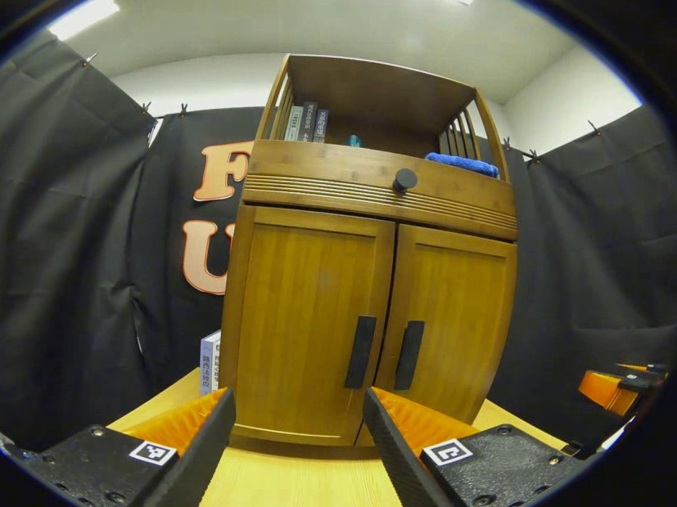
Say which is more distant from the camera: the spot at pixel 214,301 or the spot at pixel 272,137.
spot at pixel 214,301

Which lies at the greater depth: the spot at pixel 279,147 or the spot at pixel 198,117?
spot at pixel 198,117

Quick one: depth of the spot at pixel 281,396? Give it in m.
0.402

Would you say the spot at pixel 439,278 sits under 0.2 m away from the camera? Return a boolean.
false

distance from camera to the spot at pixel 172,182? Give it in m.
0.953

